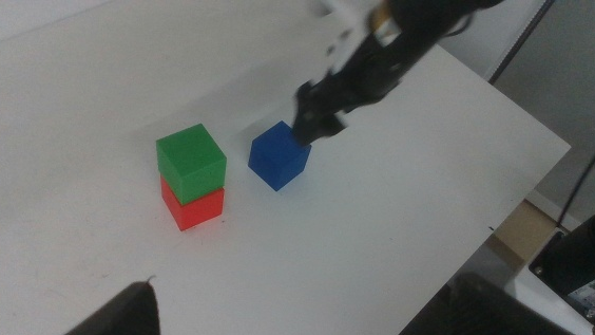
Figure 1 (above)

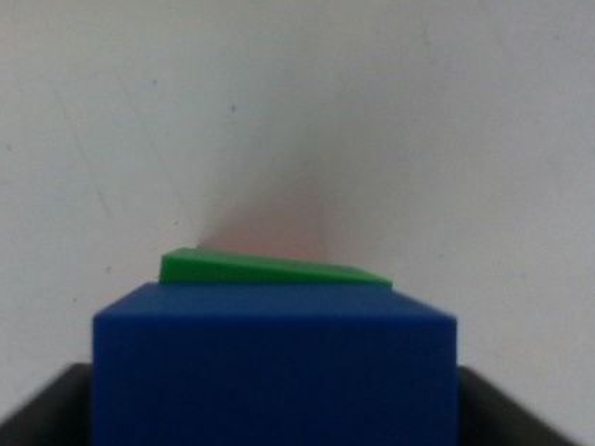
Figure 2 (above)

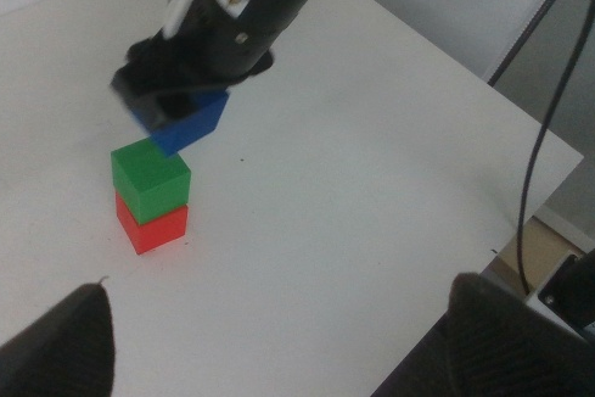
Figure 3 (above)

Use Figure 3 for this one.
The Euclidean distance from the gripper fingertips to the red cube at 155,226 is 39 cm.
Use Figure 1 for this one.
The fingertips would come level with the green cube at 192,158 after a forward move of 33 cm.
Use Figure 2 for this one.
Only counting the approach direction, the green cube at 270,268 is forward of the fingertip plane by 10 cm.
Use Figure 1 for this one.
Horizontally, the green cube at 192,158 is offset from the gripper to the left.
